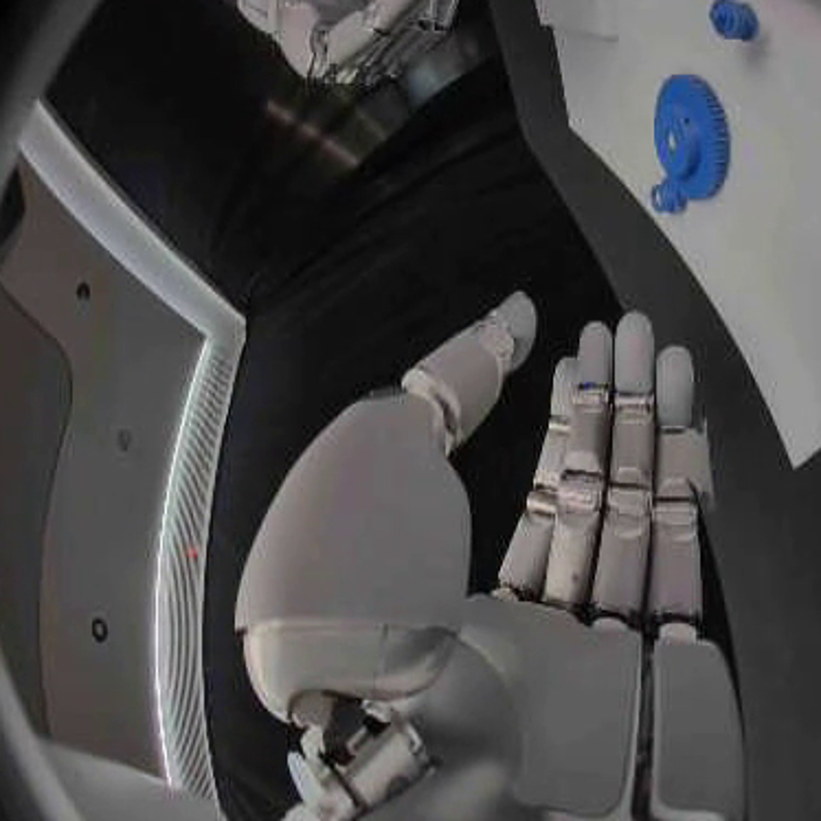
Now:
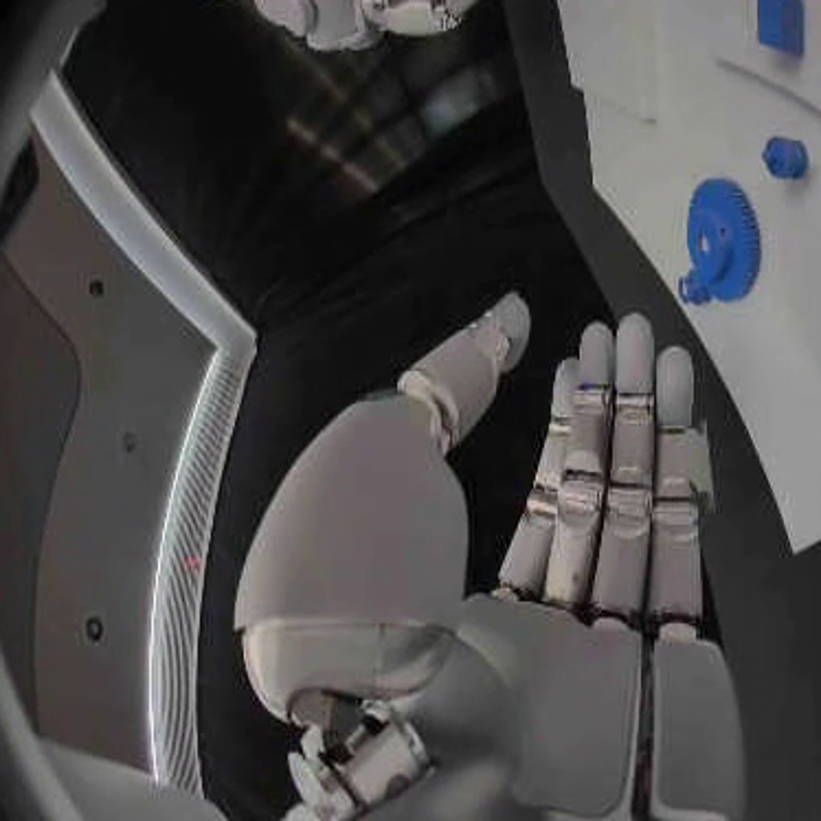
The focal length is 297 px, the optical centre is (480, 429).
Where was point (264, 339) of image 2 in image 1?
[253, 323]
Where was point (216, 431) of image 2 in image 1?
[209, 420]
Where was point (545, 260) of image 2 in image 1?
[531, 218]
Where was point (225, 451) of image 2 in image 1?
[220, 439]
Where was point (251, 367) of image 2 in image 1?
[242, 353]
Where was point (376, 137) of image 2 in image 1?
[356, 110]
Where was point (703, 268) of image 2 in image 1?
[672, 167]
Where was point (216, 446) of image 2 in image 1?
[210, 435]
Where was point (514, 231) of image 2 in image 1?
[499, 193]
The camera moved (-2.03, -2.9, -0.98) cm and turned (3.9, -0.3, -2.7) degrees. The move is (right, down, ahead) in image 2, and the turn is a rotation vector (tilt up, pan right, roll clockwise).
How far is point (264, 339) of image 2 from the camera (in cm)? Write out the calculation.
Same point in image 1: (253, 323)
Lens distortion: too large to triangulate
Depth ≈ 143.0 cm
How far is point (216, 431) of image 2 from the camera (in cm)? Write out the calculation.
Same point in image 1: (209, 420)
Lens distortion: too large to triangulate
Depth ≈ 116.4 cm
